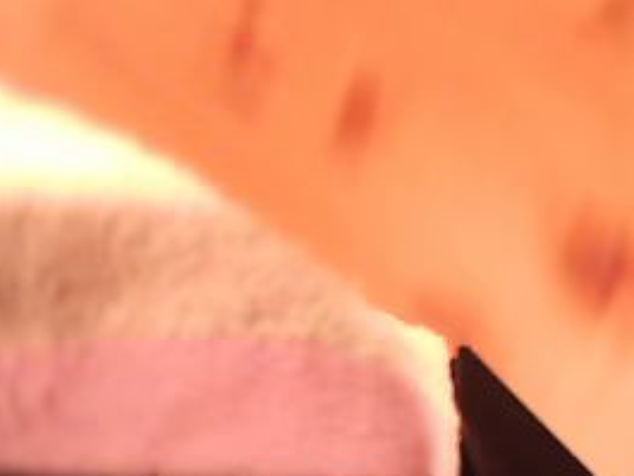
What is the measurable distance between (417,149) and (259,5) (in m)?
0.103

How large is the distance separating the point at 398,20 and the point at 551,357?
0.175 m

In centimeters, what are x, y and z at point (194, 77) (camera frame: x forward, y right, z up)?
(50.9, -5.7, 7.5)

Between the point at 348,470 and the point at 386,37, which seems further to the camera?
the point at 386,37

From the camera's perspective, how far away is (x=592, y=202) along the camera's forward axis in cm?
49.5

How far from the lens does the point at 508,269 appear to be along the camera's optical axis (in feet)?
1.598

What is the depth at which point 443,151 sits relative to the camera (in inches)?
19.69

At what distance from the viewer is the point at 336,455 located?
0.102m

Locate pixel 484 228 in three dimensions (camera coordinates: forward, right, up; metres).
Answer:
(0.491, 0.076, 0.004)

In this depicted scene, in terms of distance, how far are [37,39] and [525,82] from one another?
22.9 cm

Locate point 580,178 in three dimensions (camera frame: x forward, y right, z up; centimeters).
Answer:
(49.7, 12.2, 2.8)

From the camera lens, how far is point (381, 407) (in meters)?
0.111

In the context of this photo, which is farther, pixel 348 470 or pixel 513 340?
pixel 513 340

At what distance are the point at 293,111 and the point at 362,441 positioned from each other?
0.408 m

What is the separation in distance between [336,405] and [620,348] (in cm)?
39.4

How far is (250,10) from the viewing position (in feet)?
1.696

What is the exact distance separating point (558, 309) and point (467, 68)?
122mm

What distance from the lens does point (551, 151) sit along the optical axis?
50.0cm

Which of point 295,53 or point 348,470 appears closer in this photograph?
point 348,470

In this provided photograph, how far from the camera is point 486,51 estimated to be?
513mm

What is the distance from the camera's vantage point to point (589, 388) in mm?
474
